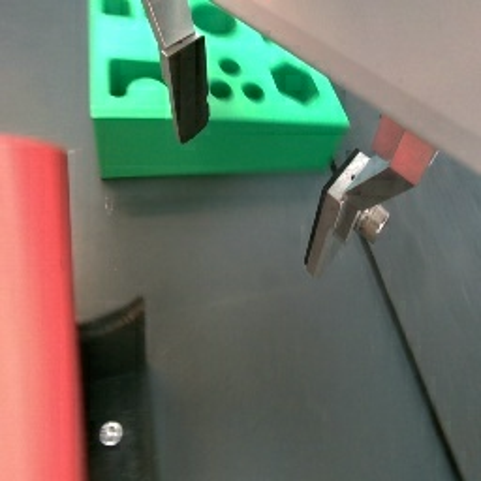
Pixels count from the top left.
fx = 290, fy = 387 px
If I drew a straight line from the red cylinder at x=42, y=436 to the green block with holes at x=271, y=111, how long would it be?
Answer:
Roughly 0.23 m
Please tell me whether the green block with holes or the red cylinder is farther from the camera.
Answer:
The green block with holes
